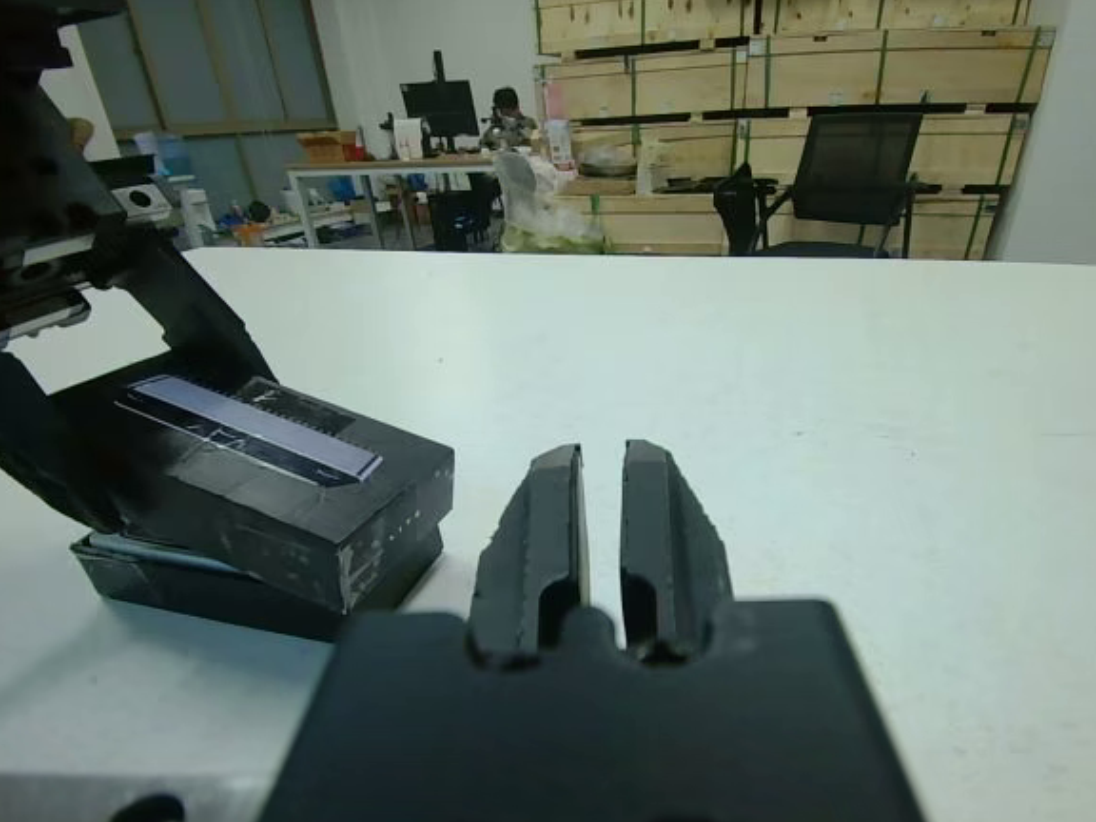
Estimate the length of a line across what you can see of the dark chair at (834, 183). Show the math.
Real size ~ 65.1 cm
Endpoints: (728, 180), (918, 186)
Size in the image = sqrt((918 - 728)**2 + (186 - 180)**2) = 190 px
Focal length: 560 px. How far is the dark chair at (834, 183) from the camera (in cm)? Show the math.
Depth = focal length * real size / size in the image = 560 * 65.1 / 190 = 191.9 cm
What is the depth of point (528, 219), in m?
2.40
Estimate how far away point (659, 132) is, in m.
2.39
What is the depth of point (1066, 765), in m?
0.13
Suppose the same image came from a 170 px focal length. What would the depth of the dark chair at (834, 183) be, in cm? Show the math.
Depth = focal length * real size / size in the image = 170 * 65.1 / 190 = 58.2 cm
